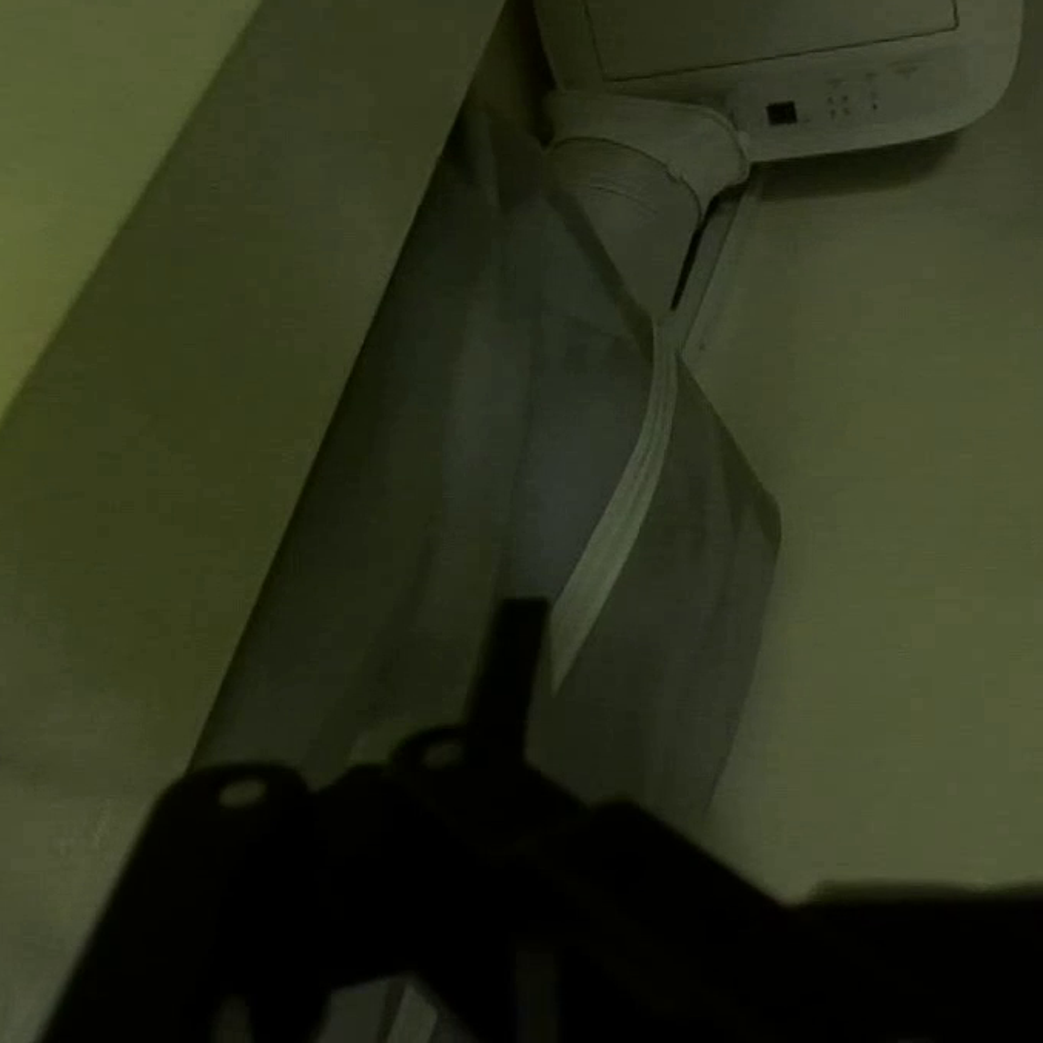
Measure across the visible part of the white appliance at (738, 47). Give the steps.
Actual size ≈ 38.9 cm
Endpoints: (546, 47), (1017, 47)
Apparent size = 1017 - 546 = 471 px
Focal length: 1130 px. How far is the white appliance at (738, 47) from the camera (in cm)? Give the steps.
Depth = focal length * actual size / apparent size = 1130 * 38.9 / 471 = 93.3 cm
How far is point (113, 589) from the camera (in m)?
0.33
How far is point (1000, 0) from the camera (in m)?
0.88
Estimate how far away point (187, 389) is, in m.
0.36
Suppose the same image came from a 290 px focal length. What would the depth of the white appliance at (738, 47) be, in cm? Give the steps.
Depth = focal length * actual size / apparent size = 290 * 38.9 / 471 = 24.0 cm
